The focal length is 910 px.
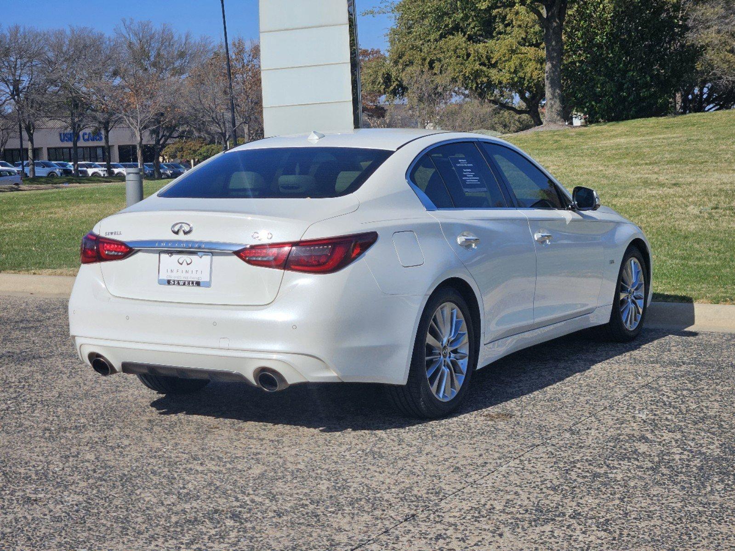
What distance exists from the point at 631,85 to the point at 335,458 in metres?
34.5

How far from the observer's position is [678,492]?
3.95m

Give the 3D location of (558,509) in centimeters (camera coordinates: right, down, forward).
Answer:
(79, 97, 377)

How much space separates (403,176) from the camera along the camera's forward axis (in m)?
5.13

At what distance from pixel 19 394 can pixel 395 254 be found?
8.96 ft

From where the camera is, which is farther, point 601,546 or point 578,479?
point 578,479

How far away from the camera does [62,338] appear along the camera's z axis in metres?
7.65

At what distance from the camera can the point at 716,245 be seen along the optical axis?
12.1m

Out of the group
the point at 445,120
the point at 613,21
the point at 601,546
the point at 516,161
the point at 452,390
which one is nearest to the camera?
the point at 601,546

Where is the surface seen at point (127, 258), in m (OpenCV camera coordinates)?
(-1.25, -0.09, 4.74)

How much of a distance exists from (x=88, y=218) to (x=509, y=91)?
36.5 meters

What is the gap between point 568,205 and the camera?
21.9 feet

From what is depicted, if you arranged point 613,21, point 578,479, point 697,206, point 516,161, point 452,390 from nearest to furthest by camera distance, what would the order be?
point 578,479
point 452,390
point 516,161
point 697,206
point 613,21

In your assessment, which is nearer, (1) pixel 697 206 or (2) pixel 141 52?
(1) pixel 697 206

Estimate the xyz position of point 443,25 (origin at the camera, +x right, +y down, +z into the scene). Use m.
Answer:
(3.98, -13.02, 47.28)

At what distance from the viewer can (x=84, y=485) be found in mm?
4078

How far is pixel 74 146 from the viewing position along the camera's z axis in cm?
6681

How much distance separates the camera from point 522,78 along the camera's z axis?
44.0 m

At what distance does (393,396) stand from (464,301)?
72 cm

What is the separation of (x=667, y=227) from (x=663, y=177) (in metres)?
5.95

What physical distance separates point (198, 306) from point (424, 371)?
1262 mm

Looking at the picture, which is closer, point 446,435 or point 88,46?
point 446,435

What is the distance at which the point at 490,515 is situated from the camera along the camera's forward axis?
3.69m
